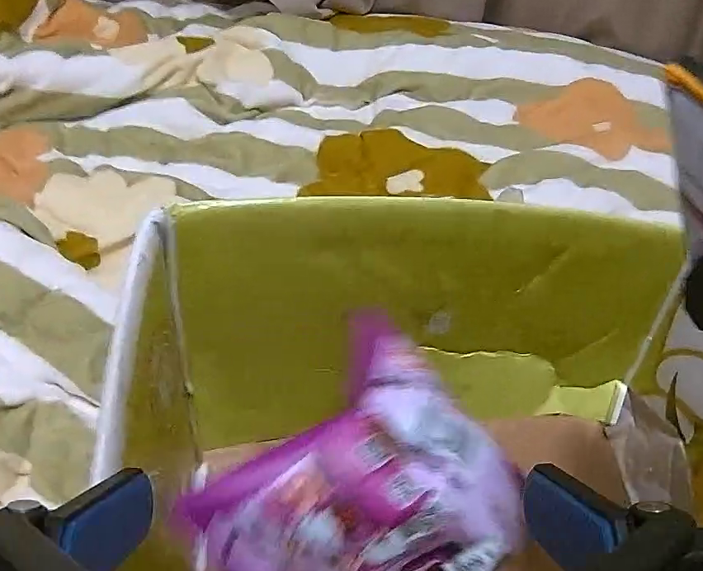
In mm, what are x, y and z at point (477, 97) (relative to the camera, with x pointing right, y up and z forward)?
(197, 296, 921)

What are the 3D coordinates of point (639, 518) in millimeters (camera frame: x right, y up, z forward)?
(51, -40, 94)

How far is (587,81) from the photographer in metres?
0.97

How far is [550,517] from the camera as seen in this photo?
121mm

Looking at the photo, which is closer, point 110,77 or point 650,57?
point 110,77

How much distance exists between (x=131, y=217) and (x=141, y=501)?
0.56m

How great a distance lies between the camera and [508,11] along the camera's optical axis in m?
1.27

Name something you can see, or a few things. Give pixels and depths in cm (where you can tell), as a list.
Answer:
- open green box (415, 265): 24.7 cm
- purple snack bag (361, 504)

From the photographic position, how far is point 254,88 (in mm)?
850

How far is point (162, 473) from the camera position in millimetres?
191

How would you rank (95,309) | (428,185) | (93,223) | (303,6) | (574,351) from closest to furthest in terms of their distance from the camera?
1. (574,351)
2. (95,309)
3. (93,223)
4. (428,185)
5. (303,6)

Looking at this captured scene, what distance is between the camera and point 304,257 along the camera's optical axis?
23.2cm

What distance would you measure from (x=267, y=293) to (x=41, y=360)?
13.06 inches

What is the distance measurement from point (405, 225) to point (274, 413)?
10.6 cm

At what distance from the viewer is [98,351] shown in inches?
19.30

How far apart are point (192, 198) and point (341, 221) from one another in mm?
476

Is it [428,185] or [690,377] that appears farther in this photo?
[428,185]

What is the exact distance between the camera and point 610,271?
0.866 ft
